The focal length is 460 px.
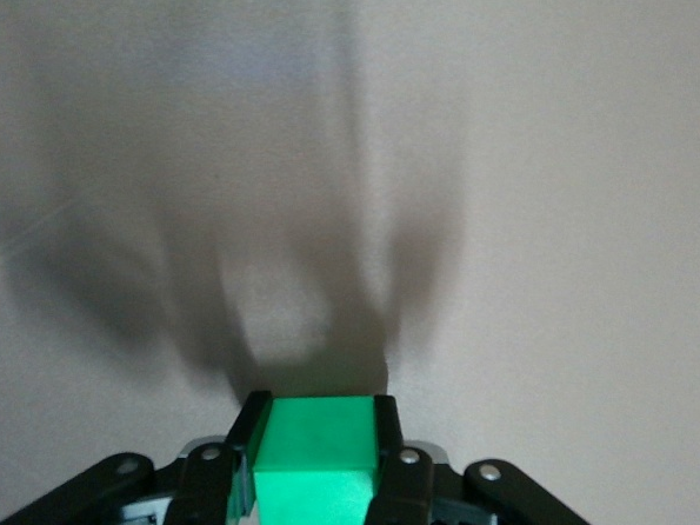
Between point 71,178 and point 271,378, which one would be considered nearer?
point 71,178

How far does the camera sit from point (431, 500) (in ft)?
0.311

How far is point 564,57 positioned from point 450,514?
125 millimetres

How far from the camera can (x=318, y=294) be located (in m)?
0.148

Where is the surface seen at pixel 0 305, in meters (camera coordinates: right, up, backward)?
(-0.109, -0.013, -0.141)

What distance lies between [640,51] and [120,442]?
0.209 metres

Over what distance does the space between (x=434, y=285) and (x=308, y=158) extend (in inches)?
2.27

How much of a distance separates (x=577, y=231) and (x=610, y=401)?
73mm

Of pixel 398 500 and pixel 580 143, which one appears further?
pixel 580 143

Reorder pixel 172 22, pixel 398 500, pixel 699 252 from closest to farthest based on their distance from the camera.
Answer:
pixel 398 500 → pixel 172 22 → pixel 699 252

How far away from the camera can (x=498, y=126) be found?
0.438 feet

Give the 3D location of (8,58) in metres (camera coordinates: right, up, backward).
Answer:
(-0.089, 0.053, -0.118)

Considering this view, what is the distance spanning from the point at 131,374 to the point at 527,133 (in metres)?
0.149

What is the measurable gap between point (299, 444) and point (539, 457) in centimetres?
10.6

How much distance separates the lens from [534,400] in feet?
0.558

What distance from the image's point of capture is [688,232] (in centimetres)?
15.0

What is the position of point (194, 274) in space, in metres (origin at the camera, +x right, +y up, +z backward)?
(-0.049, -0.004, -0.142)

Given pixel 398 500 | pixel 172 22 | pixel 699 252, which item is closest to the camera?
pixel 398 500

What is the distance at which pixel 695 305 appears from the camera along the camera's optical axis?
160 mm

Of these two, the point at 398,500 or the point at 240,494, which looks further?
the point at 240,494

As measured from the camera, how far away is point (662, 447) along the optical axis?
0.599 ft

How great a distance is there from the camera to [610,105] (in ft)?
0.439

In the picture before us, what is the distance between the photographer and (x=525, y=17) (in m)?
0.124
